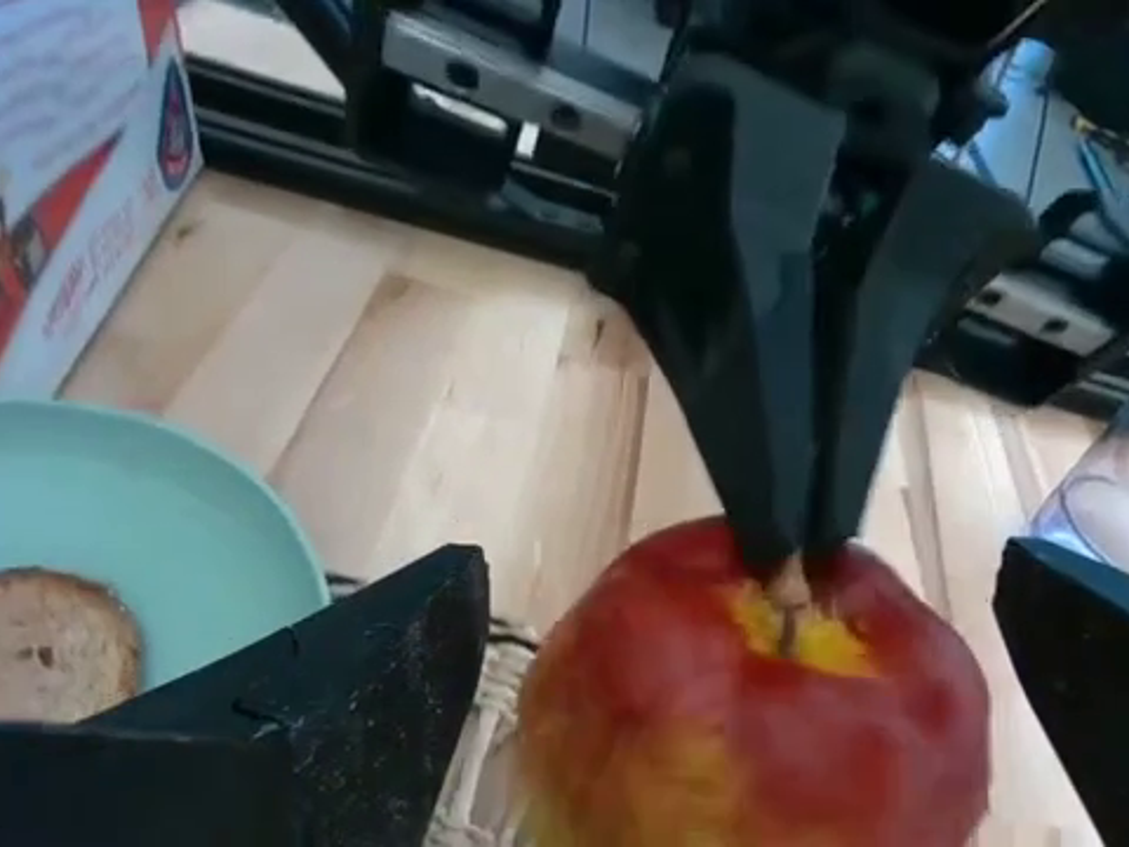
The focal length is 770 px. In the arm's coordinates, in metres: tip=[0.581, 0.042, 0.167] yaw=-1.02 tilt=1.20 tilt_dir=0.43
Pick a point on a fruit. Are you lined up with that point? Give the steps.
Fruit: pixel (756, 683)
Spot straight below the gripper: (736, 589)
Offset right in the picture ≈ 0.001 m
Offset up in the picture ≈ -0.016 m
Picture right, in the arm's axes = (cos(yaw), sin(yaw)) = (cos(-1.02), sin(-1.02)) = (0.523, -0.852)
Picture up, in the arm's axes = (-sin(yaw), cos(yaw)) = (0.852, 0.523)
Move = offset right · picture right + offset up · picture up = 0.001 · (0.523, -0.852) + (-0.016) · (0.852, 0.523) = (-0.013, -0.009) m
Goal = tip + move = (0.581, 0.042) + (-0.013, -0.009) = (0.568, 0.033) m
Distance to move = √((-0.013)² + (-0.009)²) = 0.016 m
Lined up (within 0.02 m)? 0.016 < 0.02, so yes
